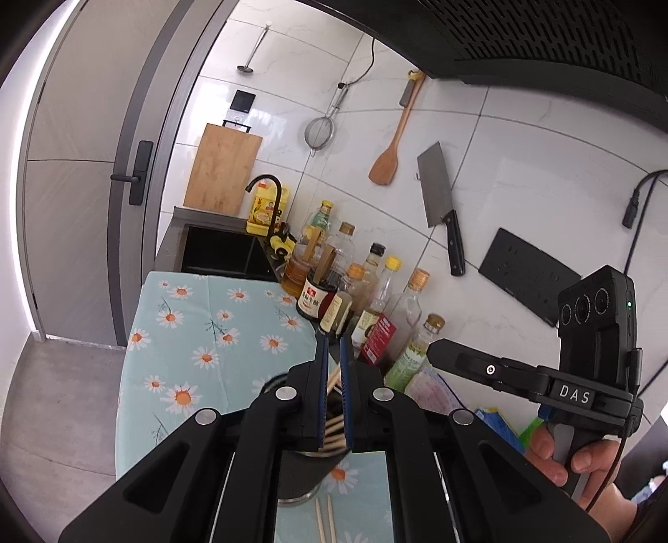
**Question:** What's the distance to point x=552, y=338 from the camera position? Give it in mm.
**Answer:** The distance between the lens and point x=552, y=338 is 279 millimeters.

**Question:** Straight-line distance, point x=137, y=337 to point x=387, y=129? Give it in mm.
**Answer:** Between point x=137, y=337 and point x=387, y=129, the distance is 800 millimeters.

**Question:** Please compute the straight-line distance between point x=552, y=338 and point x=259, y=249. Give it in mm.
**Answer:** The 3D distance between point x=552, y=338 and point x=259, y=249 comes to 993 millimeters.

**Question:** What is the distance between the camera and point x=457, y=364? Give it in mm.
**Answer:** Point x=457, y=364 is at a depth of 136 millimeters.

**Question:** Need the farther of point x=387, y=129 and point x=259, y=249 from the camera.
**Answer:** Of point x=387, y=129 and point x=259, y=249, the more distant from the viewpoint is point x=259, y=249.

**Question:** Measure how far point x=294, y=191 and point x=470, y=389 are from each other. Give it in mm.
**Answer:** The Euclidean distance from point x=294, y=191 to point x=470, y=389 measures 1059 millimeters.

